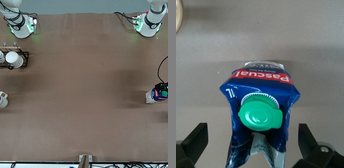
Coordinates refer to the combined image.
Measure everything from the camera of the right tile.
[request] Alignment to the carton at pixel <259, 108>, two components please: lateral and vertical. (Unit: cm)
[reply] Right 0.8 cm / up 4.0 cm.
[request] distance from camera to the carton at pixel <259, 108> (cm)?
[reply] 11.9 cm.
